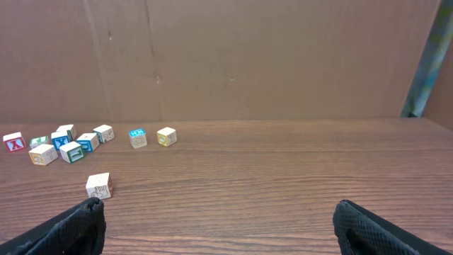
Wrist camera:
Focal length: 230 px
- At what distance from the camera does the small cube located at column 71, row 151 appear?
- 451 mm.
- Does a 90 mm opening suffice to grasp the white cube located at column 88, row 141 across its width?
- Yes.
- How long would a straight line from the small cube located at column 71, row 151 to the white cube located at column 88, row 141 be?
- 41 mm.
